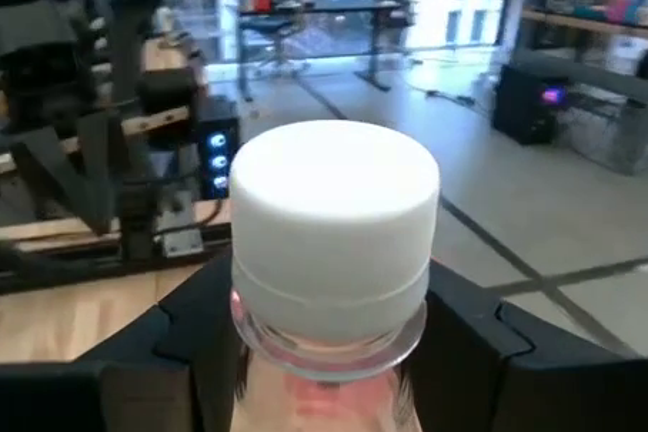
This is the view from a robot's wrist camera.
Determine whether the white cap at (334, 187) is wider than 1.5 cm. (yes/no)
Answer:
yes
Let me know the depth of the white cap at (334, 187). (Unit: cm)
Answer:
About 5.7 cm from the camera.
